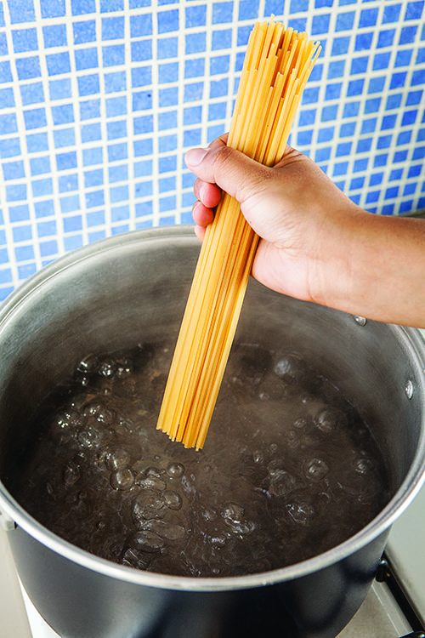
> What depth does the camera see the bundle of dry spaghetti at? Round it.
22 inches
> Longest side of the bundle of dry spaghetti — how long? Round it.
10 inches
